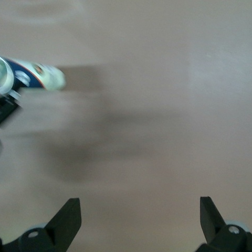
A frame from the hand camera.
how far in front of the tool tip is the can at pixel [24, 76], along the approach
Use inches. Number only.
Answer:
12.2
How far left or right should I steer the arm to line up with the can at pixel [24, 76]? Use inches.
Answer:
11.0 left
